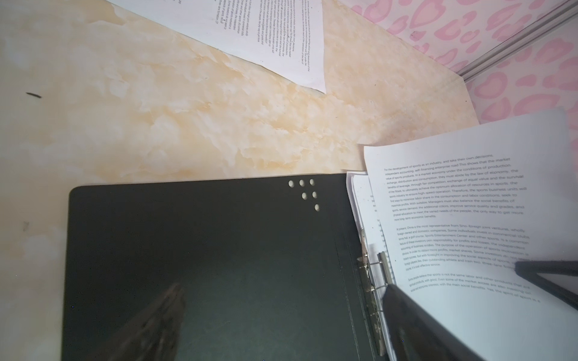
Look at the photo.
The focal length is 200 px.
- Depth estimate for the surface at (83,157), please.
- around 6.2 in
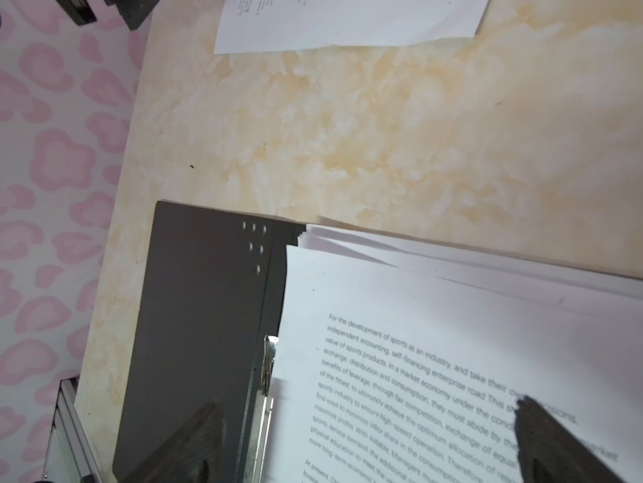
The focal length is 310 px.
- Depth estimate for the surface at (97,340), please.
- around 20.4 in
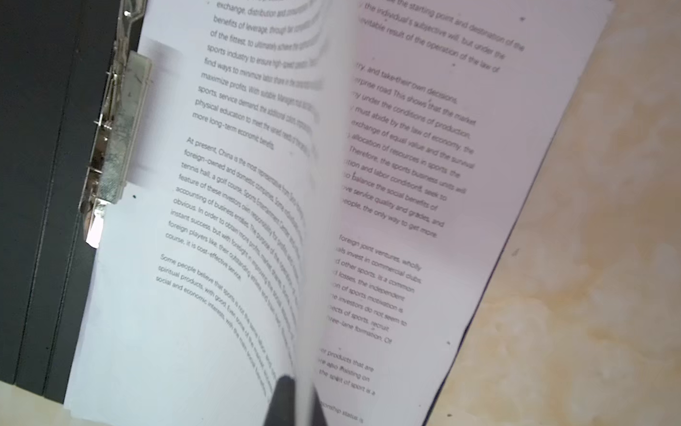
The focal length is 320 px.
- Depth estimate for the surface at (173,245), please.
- around 6.7 in
